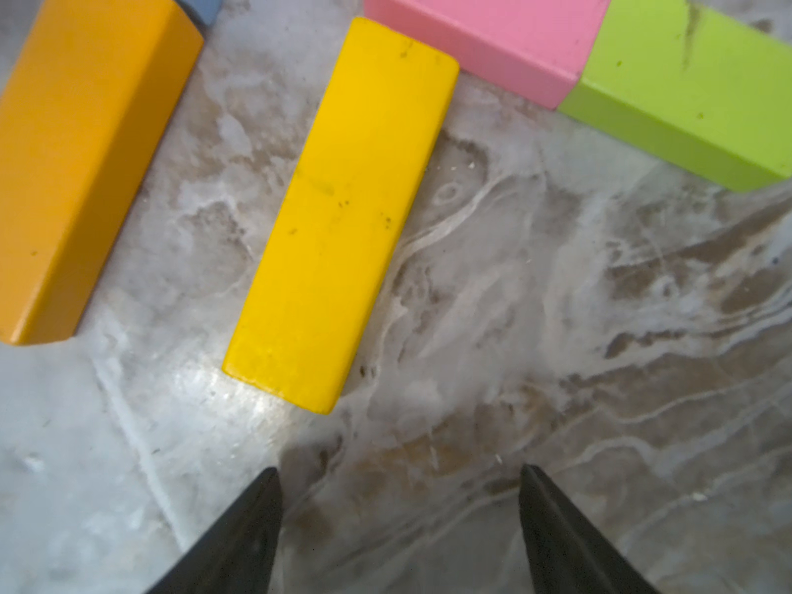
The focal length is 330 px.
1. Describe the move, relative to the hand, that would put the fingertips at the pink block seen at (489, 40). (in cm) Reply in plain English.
To get to the pink block seen at (489, 40): 2.1 centimeters right, 10.4 centimeters up and 3.9 centimeters forward.
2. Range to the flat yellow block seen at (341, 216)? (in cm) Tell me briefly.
Maybe 8.3 centimeters.
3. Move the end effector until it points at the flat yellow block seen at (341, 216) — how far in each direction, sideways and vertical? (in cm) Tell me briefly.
I'd say 1.6 centimeters left and 6.7 centimeters up.
